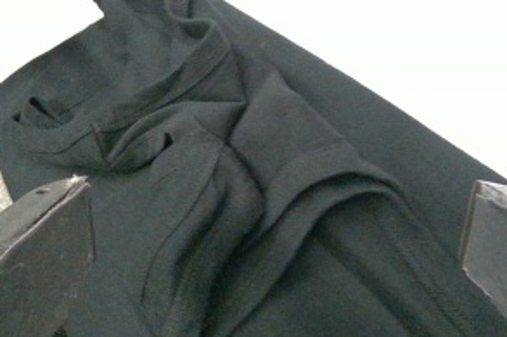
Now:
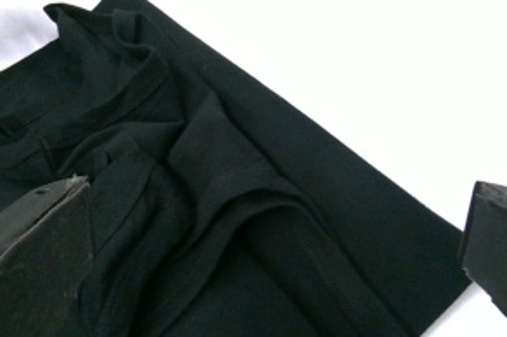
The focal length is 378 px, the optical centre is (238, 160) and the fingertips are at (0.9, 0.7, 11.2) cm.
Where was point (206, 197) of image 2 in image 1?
[281, 182]
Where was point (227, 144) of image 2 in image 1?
[302, 124]
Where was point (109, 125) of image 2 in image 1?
[164, 106]
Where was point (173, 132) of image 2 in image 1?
[236, 112]
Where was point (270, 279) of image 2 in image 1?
[353, 273]
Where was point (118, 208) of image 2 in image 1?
[185, 193]
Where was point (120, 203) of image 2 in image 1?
[187, 187]
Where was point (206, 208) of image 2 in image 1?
[282, 194]
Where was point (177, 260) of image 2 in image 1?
[245, 251]
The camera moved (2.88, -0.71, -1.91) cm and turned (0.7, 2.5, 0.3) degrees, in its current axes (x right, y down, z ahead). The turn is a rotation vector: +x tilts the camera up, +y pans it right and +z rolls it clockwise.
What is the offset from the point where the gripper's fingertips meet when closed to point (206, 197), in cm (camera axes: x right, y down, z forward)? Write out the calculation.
Same point in image 1: (281, 182)
Lens distortion: small
Corrected for the turn = (281, 182) rotated by (-0.7, -2.5, -0.3) degrees = (265, 186)
Parallax in x = 265 - 206 = 59 px
Pixels from centre = 265 - 238 = 27 px
Depth = (focal length × move right - pixels from centre × move ahead) / parallax = (378 × 2.88 - 27 × (-1.91)) / 59 = (1088.64 - (-51.57)) / 59 = 1140.21 / 59 = 19.3 cm
Right of the camera = (x - centre x) × depth / focal length = (206 - 238) × 19.3 / 378 = -1.6 cm
Down from the camera = (y - centre y) × depth / focal length = (197 - 160) × 19.3 / 378 = 1.9 cm
From the fingertips = (right, down, depth) - fingertips = (-1.6, 1.9, 19.3) - (0.9, 0.7, 11.2) = (-2.5, 1.2, 8.1) cm
Between the fingers? no
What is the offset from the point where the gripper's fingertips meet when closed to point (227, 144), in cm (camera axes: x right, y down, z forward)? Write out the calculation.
Same point in image 1: (302, 124)
Lens distortion: small
Corrected for the turn = (302, 124) rotated by (-0.7, -2.5, -0.3) degrees = (285, 129)
Parallax in x = 285 - 227 = 58 px
Pixels from centre = 285 - 238 = 47 px
Depth = (focal length × move right - pixels from centre × move ahead) / parallax = (378 × 2.88 - 47 × (-1.91)) / 58 = (1088.64 - (-89.77)) / 58 = 1178.41 / 58 = 20.3 cm
Right of the camera = (x - centre x) × depth / focal length = (227 - 238) × 20.3 / 378 = -0.6 cm
Down from the camera = (y - centre y) × depth / focal length = (144 - 160) × 20.3 / 378 = -0.9 cm
From the fingertips = (right, down, depth) - fingertips = (-0.6, -0.9, 20.3) - (0.9, 0.7, 11.2) = (-1.5, -1.6, 9.1) cm
Between the fingers? no
